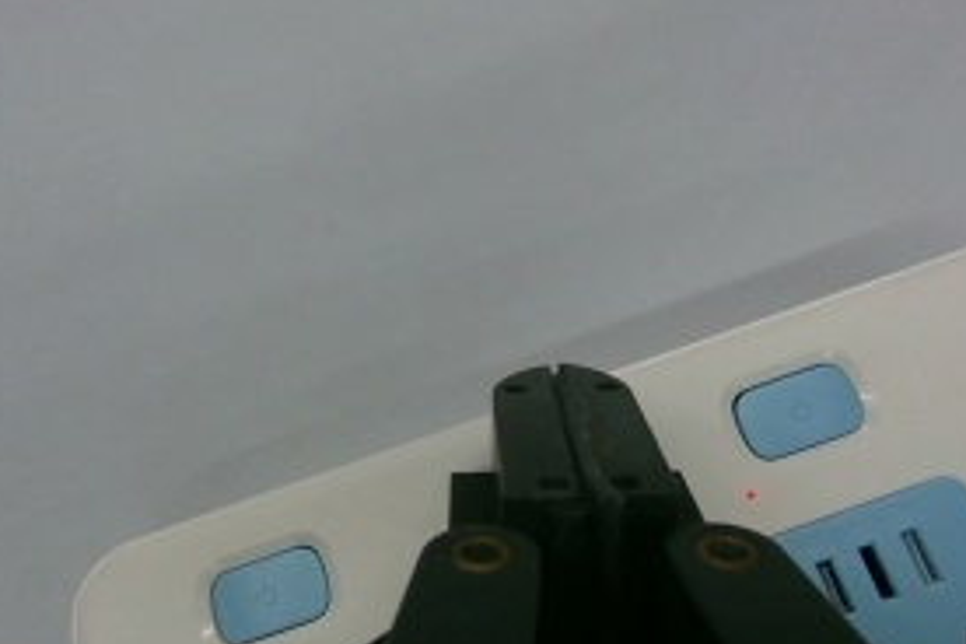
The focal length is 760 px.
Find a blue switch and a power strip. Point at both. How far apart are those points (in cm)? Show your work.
Blue switch: at (267, 596), depth ≈ 11.4 cm
Power strip: at (960, 376), depth ≈ 11.1 cm
Gap in the image plane ≈ 10.8 cm
Depth gap = 11.4 − 11.1 = 0.3 cm
Straight-line distance = √(gap in the image plane² + depth gap²) = √(10.8² + 0.3²) = 10.8 cm
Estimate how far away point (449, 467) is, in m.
0.12
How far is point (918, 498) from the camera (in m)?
0.11
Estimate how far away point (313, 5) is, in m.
0.19
